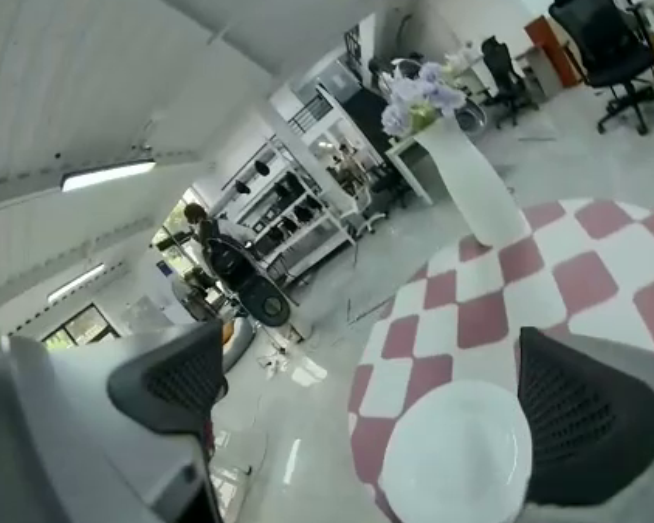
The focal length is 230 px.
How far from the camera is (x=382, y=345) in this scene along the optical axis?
15.51 inches

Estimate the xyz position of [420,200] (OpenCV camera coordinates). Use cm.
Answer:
(116.5, -74.8, 269.6)

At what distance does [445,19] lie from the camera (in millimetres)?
2363

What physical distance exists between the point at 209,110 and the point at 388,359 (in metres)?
3.76

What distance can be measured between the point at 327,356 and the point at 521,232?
165.0 cm

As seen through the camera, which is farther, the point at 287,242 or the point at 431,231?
the point at 287,242

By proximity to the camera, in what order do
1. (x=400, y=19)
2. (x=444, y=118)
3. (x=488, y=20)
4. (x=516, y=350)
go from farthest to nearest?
(x=400, y=19) > (x=488, y=20) > (x=444, y=118) > (x=516, y=350)

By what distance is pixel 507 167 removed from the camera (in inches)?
63.91

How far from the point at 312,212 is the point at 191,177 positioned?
2.67 metres

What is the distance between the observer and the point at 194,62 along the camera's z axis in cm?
176.8

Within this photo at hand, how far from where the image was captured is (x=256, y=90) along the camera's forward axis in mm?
2988

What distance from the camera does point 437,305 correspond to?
0.36 meters

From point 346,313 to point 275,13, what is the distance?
327.4 centimetres

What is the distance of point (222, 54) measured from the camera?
1802 mm

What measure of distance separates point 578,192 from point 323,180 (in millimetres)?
3065

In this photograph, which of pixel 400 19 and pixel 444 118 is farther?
pixel 400 19

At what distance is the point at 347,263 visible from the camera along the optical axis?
2923 mm

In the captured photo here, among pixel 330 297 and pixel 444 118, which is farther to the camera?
pixel 330 297

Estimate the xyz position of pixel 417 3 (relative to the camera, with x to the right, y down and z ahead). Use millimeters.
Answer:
(1493, -4671, 2497)

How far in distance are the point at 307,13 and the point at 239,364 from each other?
458.2cm

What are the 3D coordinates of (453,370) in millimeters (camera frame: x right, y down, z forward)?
(148, 140, 257)

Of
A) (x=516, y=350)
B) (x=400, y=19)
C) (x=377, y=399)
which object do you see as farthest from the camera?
(x=400, y=19)

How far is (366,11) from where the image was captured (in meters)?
2.23
